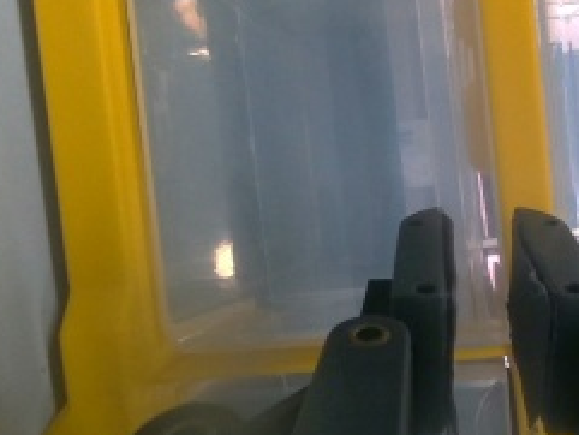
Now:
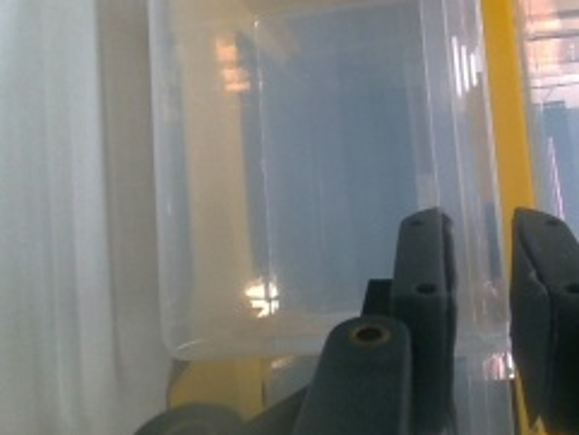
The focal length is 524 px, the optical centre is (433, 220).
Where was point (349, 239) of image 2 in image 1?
[293, 231]
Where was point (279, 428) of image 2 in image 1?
on the gripper
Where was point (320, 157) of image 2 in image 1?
[249, 116]
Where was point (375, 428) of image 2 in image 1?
on the gripper
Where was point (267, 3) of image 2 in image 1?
out of view
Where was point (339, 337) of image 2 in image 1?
on the gripper
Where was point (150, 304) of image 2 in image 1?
out of view
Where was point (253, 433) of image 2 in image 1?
on the gripper
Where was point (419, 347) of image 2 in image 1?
on the gripper
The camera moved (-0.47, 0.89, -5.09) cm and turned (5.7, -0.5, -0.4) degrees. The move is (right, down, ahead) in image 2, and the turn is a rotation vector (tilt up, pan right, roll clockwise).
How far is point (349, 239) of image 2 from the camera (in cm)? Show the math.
Same point in image 1: (293, 231)
Lens distortion: small
Corrected for the turn = (293, 231) rotated by (-5.7, 0.5, 0.4) degrees = (297, 282)
Shift in x = 297 - 349 = -52 px
Pixels from centre = 297 - 433 = -136 px
Depth = (focal length * move right - pixels from centre * move ahead) / shift = (524 * (-0.47) - (-136) * (-5.09)) / (-52) = (-246.28 - 692.24) / (-52) = -938.52 / (-52) = 18.0 cm
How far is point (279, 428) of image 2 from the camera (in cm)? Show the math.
Same point in image 1: it moves with the camera, so can't triangulate
Depth ~ 6.3 cm
